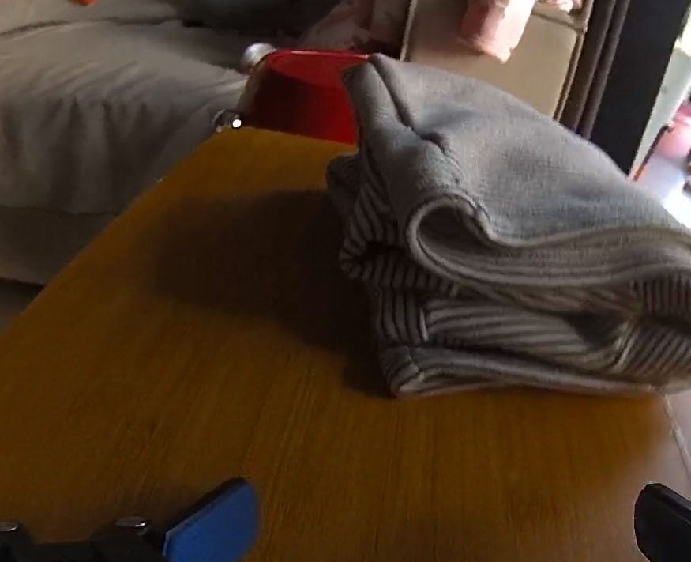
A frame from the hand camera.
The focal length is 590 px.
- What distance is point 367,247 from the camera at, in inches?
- about 8.3in
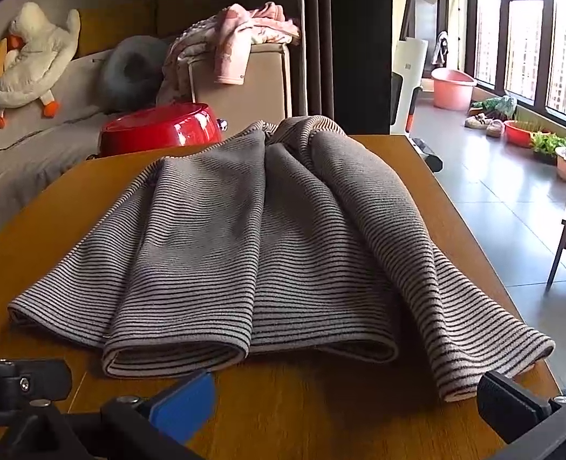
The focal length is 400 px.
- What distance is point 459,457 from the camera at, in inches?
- about 5.6in
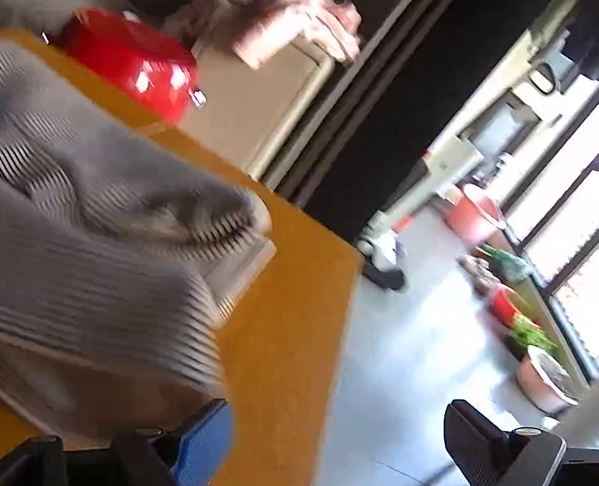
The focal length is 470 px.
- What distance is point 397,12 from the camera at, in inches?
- about 38.3in
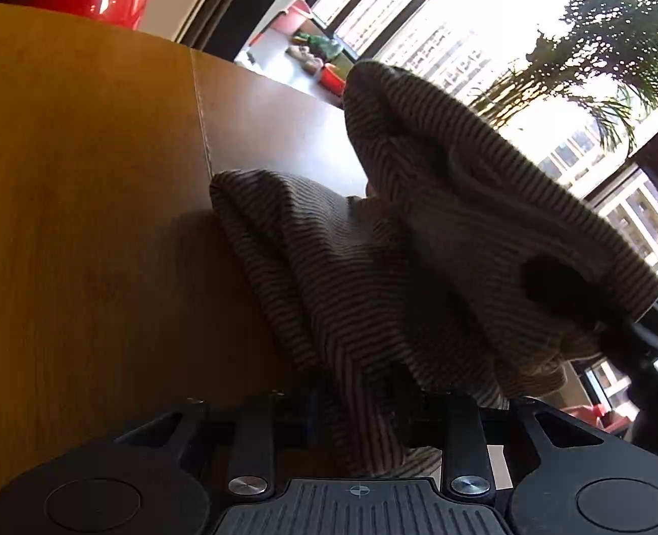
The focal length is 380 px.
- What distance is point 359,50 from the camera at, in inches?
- about 110.8in
